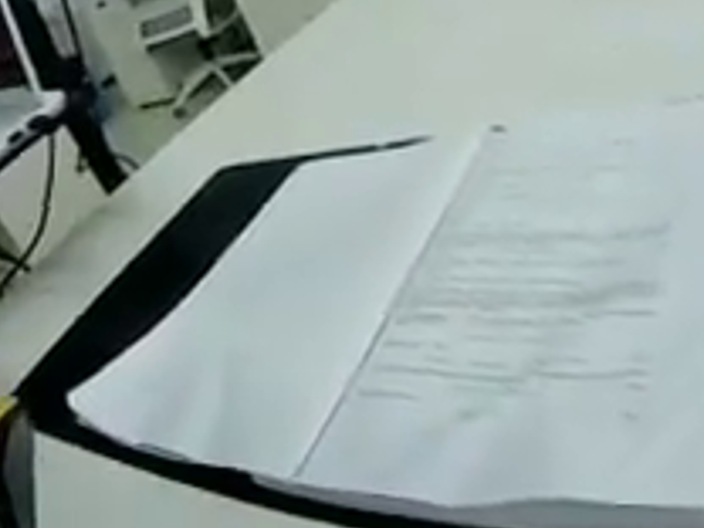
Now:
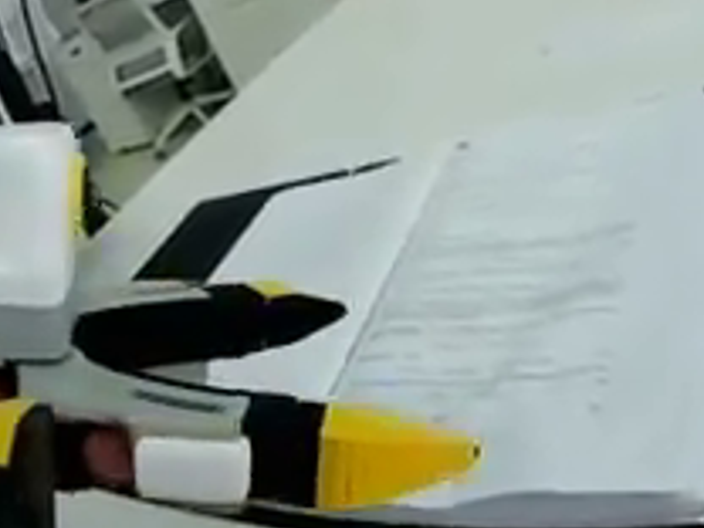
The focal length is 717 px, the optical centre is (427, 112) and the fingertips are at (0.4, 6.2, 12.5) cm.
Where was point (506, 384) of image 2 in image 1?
[536, 381]
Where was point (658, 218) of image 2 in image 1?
[698, 220]
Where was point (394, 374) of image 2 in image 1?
[420, 362]
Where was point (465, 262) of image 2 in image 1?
[497, 251]
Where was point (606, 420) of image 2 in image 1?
[640, 428]
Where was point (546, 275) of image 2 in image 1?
[581, 272]
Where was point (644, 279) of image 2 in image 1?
[683, 283]
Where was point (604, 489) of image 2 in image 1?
[635, 500]
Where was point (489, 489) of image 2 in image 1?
[515, 491]
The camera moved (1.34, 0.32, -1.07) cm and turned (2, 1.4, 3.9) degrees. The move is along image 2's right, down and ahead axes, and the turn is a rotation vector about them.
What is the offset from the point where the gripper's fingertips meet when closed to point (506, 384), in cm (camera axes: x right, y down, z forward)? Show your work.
Same point in image 1: (536, 381)
Lens distortion: too large to triangulate
Estimated depth ≈ 29.3 cm
Right of the camera ≈ 3.4 cm
Down from the camera ≈ 11.7 cm
Offset = (right, down, depth) - fingertips = (3.4, 11.7, 29.3) - (0.4, 6.2, 12.5) = (3.0, 5.5, 16.8) cm
Between the fingers? no
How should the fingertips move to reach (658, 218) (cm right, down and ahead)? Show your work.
Same point in image 1: (698, 220)
Lens distortion: too large to triangulate
Estimated depth ≈ 35.3 cm
Right of the camera ≈ 11.9 cm
Down from the camera ≈ 5.4 cm
Offset = (right, down, depth) - fingertips = (11.9, 5.4, 35.3) - (0.4, 6.2, 12.5) = (11.5, -0.8, 22.8) cm
Between the fingers? no
